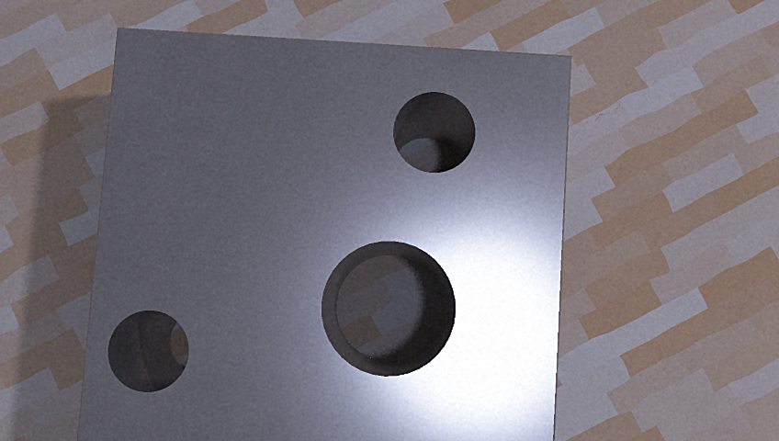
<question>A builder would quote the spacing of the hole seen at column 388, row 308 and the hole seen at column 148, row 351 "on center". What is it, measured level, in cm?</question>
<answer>6.2 cm</answer>
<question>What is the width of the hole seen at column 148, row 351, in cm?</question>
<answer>2.1 cm</answer>
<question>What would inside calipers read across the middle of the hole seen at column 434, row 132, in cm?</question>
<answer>2.1 cm</answer>
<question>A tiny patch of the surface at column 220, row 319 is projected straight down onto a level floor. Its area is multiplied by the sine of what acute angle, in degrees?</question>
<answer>90 deg</answer>
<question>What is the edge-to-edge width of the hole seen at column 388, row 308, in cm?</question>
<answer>3.5 cm</answer>
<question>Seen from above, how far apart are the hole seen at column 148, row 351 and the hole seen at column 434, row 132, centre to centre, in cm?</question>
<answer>9.2 cm</answer>
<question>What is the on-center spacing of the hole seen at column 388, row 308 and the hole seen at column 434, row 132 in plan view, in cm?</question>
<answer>4.7 cm</answer>
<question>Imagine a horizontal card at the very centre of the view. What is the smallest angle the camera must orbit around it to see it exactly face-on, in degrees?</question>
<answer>6 deg</answer>
